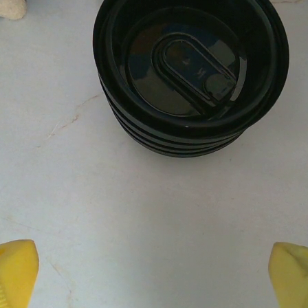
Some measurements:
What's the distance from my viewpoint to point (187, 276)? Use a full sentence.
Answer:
In this image, the depth of point (187, 276) is roughly 0.163 metres.
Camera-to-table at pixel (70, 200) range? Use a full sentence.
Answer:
The table at pixel (70, 200) has a depth from the camera of 0.175 metres.
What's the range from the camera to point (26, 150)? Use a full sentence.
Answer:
The z-distance from the camera to point (26, 150) is 0.183 metres.
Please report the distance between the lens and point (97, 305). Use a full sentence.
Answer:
The depth at point (97, 305) is 0.162 metres.
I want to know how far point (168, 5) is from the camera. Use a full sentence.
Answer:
Point (168, 5) lies at roughly 0.138 metres from the camera.
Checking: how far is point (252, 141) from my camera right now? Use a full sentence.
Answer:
By my estimate, point (252, 141) is 0.179 metres from the camera.
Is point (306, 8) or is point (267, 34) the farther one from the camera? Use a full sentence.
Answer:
Out of point (306, 8) and point (267, 34), the one further from the camera is point (306, 8).
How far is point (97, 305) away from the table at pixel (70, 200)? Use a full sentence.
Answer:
Going straight from point (97, 305) to the table at pixel (70, 200) covers 0.067 metres.
